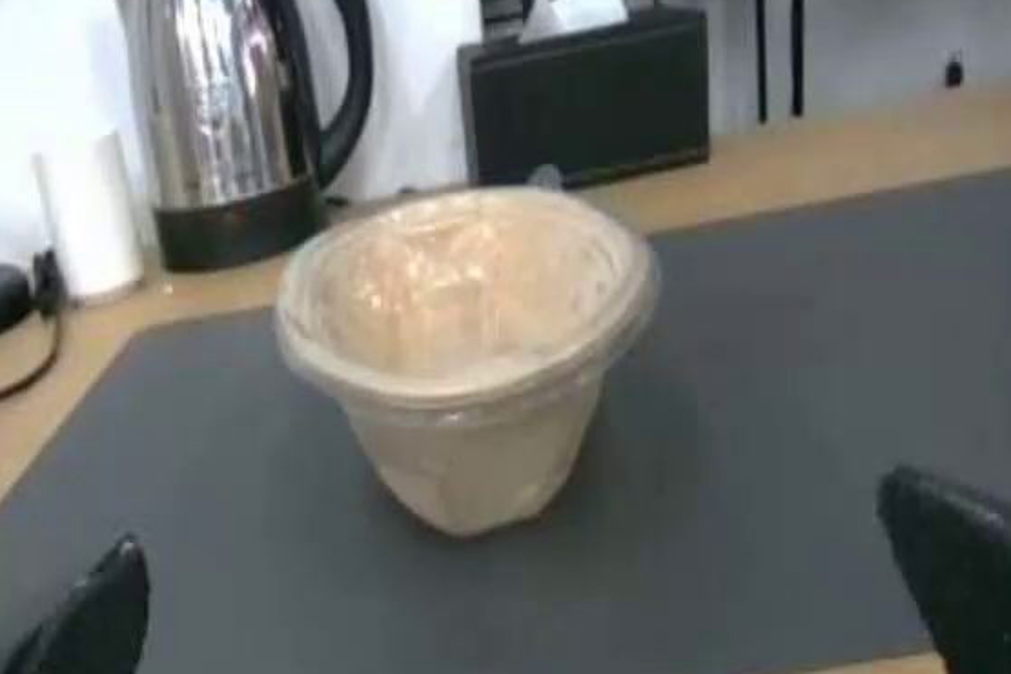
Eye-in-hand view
Q1. From end to end, how long is the black tissue box located at [602, 106] in centimeters?
A1. 19.8 centimeters

Q2. Is the bowl located at [463, 319] farther from the camera than the black tissue box located at [602, 106], or is it the other way around?
A2. The black tissue box

Q3. How far is it from the bowl located at [463, 319] over to the black tissue box located at [602, 106] in centimeters?
A3. 35.8 centimeters

